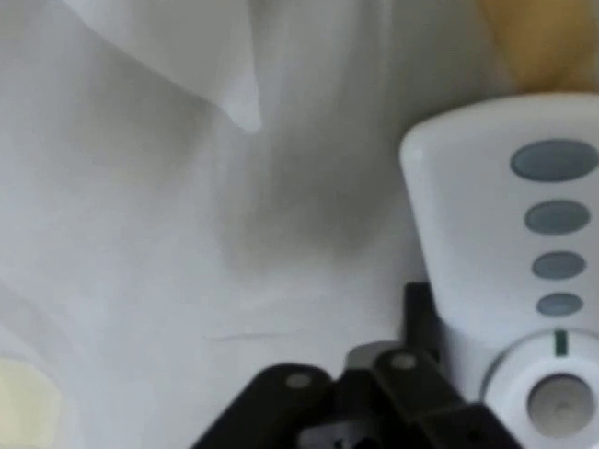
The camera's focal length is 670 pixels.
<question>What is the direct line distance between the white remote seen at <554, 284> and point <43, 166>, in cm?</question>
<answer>Somewhere around 11.6 cm.</answer>
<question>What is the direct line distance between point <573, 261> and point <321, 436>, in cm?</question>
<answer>Somewhere around 5.9 cm.</answer>
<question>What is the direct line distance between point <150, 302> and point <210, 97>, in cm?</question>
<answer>Somewhere around 5.4 cm.</answer>
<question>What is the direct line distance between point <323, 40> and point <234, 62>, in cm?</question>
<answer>Somewhere around 2.0 cm.</answer>
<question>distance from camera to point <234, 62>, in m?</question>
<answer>Roughly 0.147 m from the viewpoint.</answer>
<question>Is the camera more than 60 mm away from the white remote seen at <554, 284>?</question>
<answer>Yes.</answer>
